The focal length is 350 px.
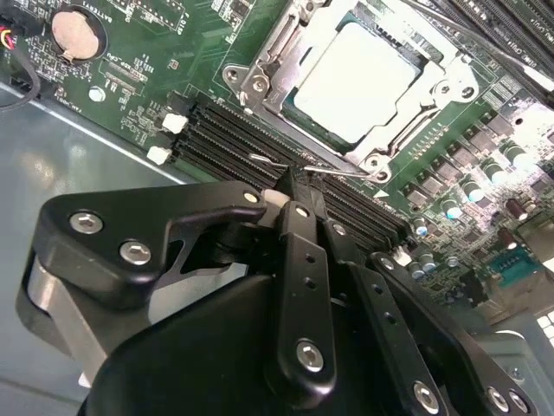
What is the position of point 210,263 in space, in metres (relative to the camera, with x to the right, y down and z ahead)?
(-0.020, 0.017, 0.106)

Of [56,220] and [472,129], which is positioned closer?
[56,220]

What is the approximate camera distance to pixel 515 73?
0.150 metres

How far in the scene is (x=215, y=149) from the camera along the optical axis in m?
0.180

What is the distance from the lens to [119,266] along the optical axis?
6.5 centimetres

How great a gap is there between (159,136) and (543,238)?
0.210 meters

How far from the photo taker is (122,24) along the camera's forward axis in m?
0.150

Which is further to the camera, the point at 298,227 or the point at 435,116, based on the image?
the point at 435,116

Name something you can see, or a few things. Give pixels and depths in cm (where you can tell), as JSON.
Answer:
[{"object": "coin battery", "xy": [71, 30], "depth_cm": 14.8}, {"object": "silver cpu cover", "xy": [280, 69], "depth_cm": 15.1}, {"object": "thin wire locking lever", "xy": [345, 173]}]

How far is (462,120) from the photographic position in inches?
6.53

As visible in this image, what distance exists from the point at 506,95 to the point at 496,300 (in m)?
0.124

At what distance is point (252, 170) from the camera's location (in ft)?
0.616

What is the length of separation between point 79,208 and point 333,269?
0.071m

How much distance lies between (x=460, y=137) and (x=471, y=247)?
0.265 ft

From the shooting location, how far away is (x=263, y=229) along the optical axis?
11.1 cm

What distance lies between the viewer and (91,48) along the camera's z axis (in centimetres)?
15.2

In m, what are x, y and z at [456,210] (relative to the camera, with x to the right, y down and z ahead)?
(0.100, 0.002, 0.188)

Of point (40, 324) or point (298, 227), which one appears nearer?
point (40, 324)
